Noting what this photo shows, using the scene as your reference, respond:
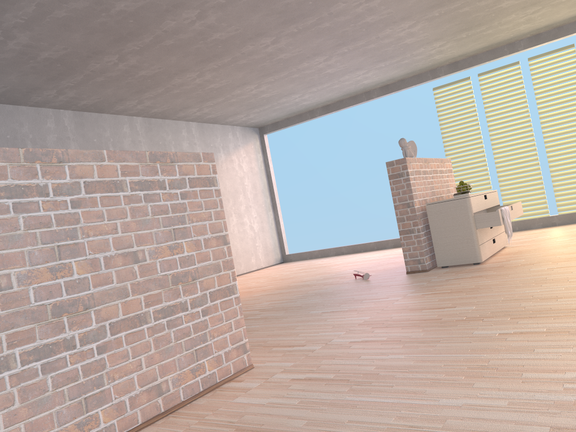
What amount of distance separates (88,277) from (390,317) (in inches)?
70.7

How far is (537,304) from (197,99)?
16.4 feet

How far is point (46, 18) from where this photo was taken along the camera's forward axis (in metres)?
3.68

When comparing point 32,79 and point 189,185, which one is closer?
point 189,185

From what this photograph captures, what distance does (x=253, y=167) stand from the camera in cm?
871

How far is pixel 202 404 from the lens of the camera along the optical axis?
2.00m

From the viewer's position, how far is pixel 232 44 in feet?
15.8

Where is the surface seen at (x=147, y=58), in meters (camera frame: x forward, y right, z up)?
(4.80, -1.36, 1.51)

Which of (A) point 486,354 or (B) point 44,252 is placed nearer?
(B) point 44,252

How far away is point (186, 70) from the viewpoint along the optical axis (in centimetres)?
533

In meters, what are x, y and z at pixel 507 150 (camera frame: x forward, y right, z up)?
(6.75, 2.96, 0.89)

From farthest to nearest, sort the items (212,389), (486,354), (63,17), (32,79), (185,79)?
(185,79), (32,79), (63,17), (212,389), (486,354)

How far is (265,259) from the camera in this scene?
28.0 ft

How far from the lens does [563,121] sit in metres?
6.36

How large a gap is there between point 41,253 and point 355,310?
219cm

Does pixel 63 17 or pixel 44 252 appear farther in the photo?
pixel 63 17

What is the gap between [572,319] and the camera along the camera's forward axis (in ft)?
7.30

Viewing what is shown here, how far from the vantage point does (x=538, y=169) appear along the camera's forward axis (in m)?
6.55

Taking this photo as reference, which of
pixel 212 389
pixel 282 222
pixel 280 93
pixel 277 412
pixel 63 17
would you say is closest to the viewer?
pixel 277 412

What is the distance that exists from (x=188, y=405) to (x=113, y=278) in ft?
2.01

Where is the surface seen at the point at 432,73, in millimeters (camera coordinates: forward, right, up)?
(7190, 2080, 2055)

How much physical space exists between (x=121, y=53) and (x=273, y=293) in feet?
8.80

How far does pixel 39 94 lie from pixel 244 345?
13.7ft
